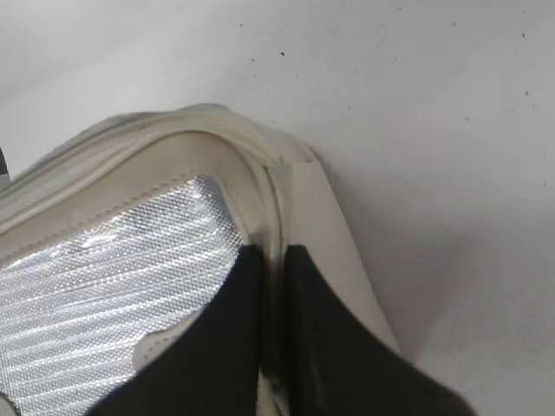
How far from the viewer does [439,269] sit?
0.248 m

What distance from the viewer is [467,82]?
238 millimetres

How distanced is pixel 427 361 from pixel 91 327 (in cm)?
19.4

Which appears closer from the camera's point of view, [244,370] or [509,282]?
[244,370]

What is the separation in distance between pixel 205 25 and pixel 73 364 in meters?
0.209

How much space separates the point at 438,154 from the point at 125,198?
0.592ft

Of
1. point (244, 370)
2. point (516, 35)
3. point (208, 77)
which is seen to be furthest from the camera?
point (208, 77)

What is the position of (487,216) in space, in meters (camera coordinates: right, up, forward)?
(0.117, -0.013, 0.240)

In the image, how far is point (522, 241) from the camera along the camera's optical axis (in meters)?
0.236

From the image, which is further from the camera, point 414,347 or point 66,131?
point 66,131

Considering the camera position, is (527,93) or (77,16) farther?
(77,16)

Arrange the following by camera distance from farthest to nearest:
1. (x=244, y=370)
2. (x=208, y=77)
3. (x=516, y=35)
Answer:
(x=208, y=77)
(x=516, y=35)
(x=244, y=370)

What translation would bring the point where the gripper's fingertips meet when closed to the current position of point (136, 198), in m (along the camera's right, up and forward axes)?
(-0.042, 0.024, 0.007)

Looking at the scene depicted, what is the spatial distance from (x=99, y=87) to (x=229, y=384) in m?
0.278

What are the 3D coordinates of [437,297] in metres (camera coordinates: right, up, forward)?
(0.092, -0.061, 0.249)

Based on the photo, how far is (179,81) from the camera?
0.279 meters

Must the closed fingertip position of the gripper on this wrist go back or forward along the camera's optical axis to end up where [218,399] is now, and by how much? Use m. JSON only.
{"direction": "back", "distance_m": 0.064}

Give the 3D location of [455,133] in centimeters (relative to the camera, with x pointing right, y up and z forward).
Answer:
(9.9, 3.3, 24.1)

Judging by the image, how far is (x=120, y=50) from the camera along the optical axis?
288mm

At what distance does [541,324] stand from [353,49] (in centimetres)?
18.7

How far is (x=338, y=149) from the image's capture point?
257mm

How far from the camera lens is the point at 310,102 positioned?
259 millimetres

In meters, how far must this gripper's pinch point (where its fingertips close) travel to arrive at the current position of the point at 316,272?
0.024

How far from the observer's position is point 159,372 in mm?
65

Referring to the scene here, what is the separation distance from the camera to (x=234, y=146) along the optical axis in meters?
0.122

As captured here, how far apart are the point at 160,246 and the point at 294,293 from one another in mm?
54

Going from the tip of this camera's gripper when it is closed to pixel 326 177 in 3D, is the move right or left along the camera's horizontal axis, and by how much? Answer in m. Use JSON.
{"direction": "right", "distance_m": 0.030}
